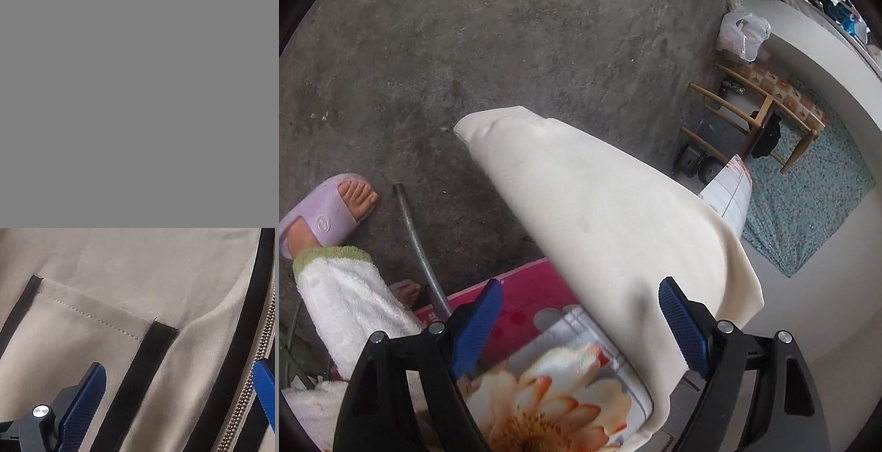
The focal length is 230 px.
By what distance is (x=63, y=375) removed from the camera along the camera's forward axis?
5.56 inches

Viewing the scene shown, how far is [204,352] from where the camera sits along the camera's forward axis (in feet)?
0.446

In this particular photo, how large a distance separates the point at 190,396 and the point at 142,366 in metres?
0.034

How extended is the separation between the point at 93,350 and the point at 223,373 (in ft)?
0.265

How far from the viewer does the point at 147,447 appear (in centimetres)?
12.2

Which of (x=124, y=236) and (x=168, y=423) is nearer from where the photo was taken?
(x=168, y=423)

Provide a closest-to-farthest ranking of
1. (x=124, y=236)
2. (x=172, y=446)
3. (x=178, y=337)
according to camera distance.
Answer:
(x=172, y=446)
(x=178, y=337)
(x=124, y=236)

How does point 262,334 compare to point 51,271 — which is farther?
point 51,271

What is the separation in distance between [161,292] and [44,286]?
0.091 m

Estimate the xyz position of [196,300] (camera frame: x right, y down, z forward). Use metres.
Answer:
(0.039, -0.026, 0.147)

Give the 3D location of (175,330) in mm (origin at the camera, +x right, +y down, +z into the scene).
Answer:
(24, -6, 143)

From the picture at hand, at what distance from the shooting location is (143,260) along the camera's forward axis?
15.8 cm

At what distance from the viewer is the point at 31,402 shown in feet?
0.446

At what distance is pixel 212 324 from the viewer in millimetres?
140

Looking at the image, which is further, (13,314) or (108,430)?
(13,314)

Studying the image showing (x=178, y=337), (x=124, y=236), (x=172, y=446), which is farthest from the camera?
(x=124, y=236)

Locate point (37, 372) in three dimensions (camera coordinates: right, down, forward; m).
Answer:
(-0.067, 0.023, 0.142)

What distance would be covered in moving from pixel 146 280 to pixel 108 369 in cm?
6.5

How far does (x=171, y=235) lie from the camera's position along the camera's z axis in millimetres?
166

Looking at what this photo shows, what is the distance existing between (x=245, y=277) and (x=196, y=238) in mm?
50

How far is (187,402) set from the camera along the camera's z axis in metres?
0.128

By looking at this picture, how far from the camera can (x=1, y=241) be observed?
0.575 ft
